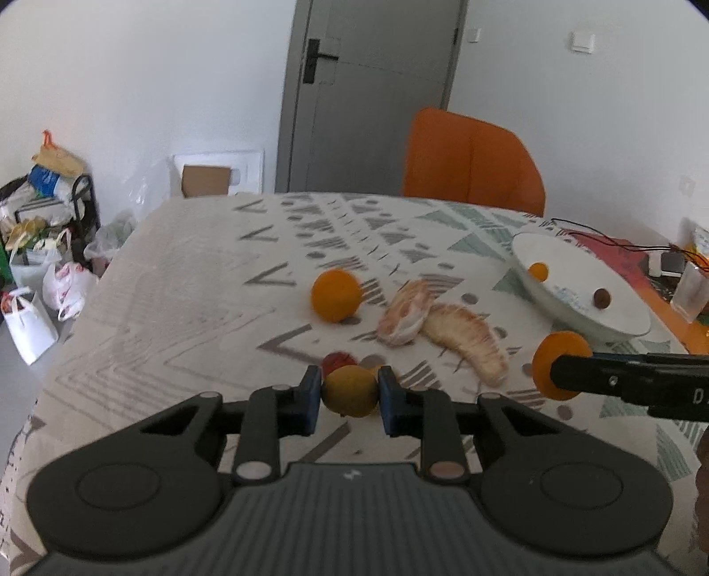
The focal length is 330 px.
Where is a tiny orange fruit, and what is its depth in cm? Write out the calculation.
Position in the image: (336, 294)
Endpoints: (317, 314), (354, 277)
Span in pixels = sqrt((354 - 317)^2 + (314 - 277)^2) = 52 px
True span: about 3.9 cm
Distance = focal length * true span / span in pixels = 330 * 3.9 / 52 = 24.8 cm
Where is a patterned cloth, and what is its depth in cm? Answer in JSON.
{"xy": [203, 302], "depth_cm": 24.4}
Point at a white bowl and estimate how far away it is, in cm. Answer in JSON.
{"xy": [577, 274], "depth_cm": 37.5}
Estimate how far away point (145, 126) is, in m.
1.199
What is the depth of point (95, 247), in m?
1.167
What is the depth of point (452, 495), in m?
0.051
